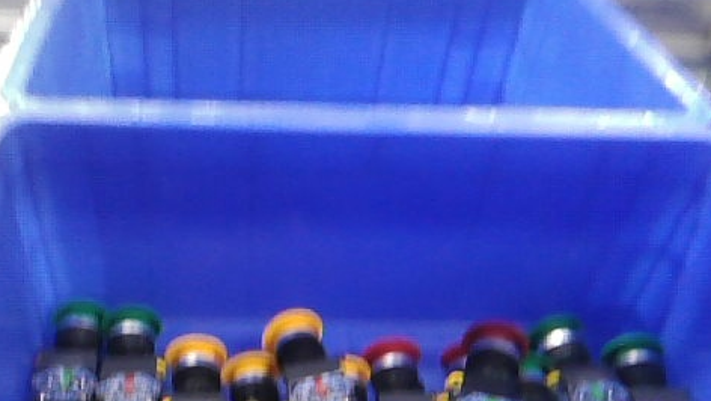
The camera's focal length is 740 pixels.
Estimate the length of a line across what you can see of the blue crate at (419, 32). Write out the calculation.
Physical span: about 42.7 cm
Edges: (29, 26), (654, 43)
Span in pixels = sqrt((654 - 29)^2 + (43 - 26)^2) = 625 px
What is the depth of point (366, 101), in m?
0.754
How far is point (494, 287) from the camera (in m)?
0.495
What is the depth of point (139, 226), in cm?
44.7
